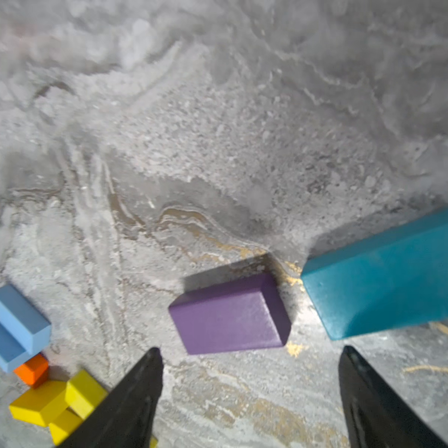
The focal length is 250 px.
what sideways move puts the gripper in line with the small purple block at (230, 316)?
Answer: left 1.2 cm
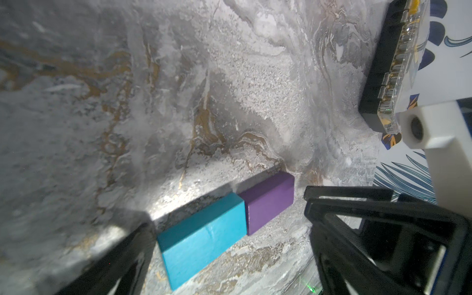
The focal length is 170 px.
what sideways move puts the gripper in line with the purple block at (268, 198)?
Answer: right 2.9 cm
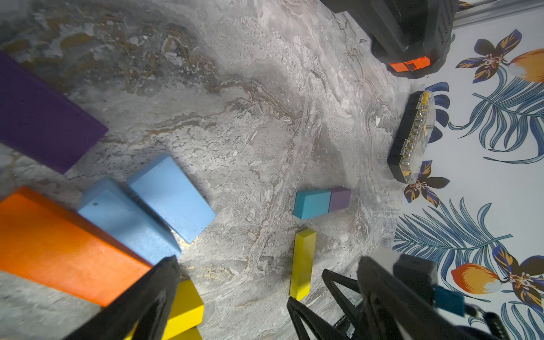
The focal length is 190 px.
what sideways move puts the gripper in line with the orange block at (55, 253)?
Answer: left 10.9 cm
